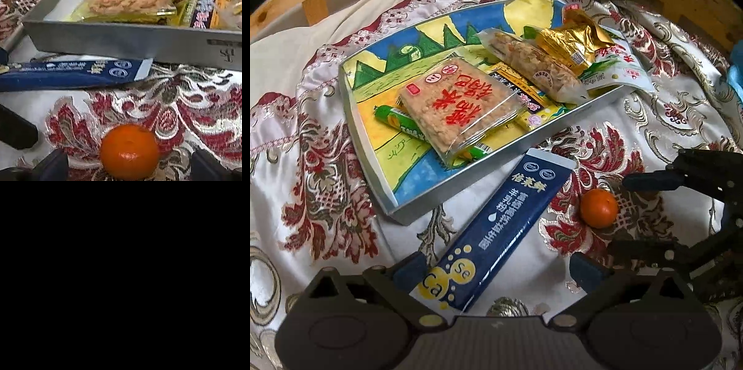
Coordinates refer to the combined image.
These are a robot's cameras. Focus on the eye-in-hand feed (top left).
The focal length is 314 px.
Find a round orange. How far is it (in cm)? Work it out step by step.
Position in the image: (129, 151)
Endpoints: (100, 145), (159, 159)
Size in the image = √((159 - 100)² + (159 - 145)²) = 61 px
Actual size ≈ 3.5 cm
Distance = focal length · actual size / size in the image = 314 · 3.5 / 61 = 18.0 cm
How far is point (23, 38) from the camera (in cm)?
29.9
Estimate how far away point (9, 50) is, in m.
0.291
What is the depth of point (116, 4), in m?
0.246
